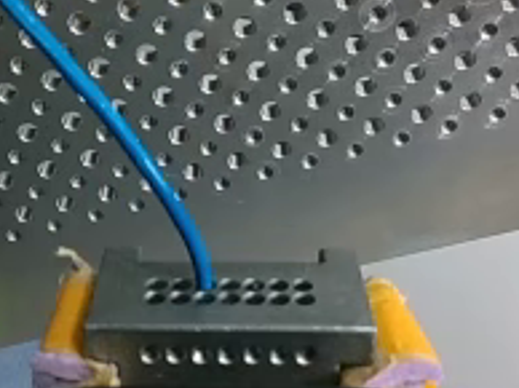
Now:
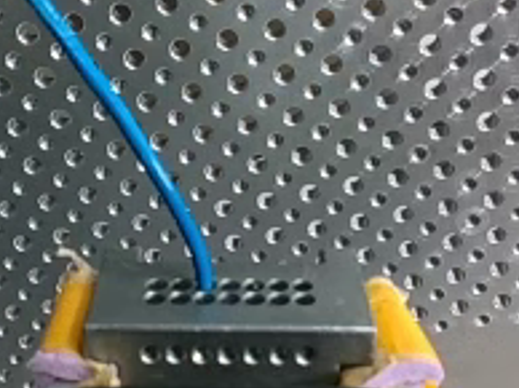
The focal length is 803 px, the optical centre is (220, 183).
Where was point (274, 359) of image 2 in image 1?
moved
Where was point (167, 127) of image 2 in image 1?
out of view
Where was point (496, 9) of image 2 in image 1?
out of view
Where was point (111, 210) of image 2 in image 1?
out of view
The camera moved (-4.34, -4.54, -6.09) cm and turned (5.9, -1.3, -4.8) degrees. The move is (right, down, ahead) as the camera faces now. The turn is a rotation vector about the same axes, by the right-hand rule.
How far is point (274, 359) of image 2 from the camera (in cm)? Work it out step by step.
Same point in image 1: it moved, so can't triangulate
Depth ~ 11.4 cm
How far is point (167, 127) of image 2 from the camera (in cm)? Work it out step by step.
Same point in image 1: out of view, so can't triangulate
Depth ~ 35.3 cm
